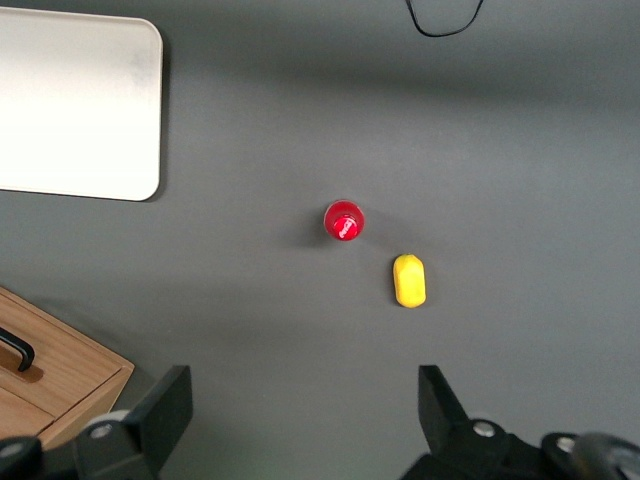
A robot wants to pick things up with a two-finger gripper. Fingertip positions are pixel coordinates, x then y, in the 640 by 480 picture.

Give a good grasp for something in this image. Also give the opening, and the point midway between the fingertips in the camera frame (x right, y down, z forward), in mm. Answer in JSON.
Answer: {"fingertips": [[387, 282], [427, 277]], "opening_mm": 62, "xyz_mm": [127, 61, 593]}

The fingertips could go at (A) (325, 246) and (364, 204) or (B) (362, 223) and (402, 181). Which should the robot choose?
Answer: A

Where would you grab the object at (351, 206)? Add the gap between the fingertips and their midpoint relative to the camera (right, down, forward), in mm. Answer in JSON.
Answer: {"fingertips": [[313, 211], [380, 231]], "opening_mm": 81, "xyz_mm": [26, -22, 450]}

